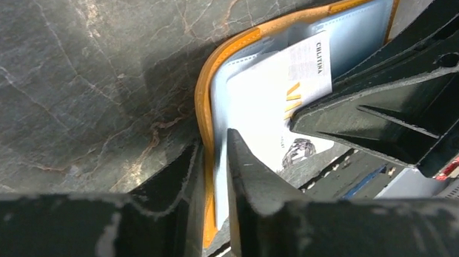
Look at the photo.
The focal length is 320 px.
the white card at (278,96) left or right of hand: right
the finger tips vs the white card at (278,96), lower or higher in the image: lower
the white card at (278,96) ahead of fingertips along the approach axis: 2.1 centimetres
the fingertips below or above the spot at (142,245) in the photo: above
